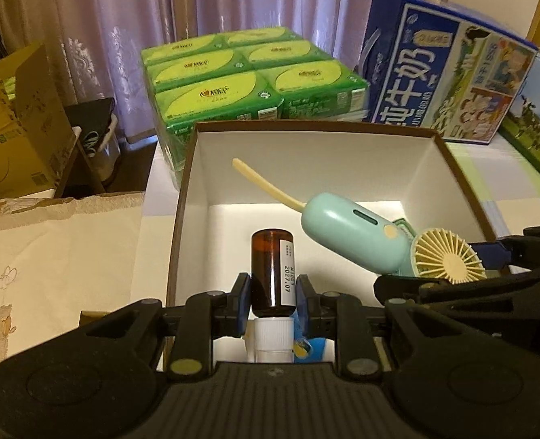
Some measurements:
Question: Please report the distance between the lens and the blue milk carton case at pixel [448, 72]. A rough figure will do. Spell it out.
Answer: Thirty-two centimetres.

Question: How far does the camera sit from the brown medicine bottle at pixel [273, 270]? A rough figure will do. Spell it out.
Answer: Fourteen centimetres.

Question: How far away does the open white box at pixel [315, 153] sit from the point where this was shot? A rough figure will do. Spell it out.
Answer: Twenty-seven centimetres.

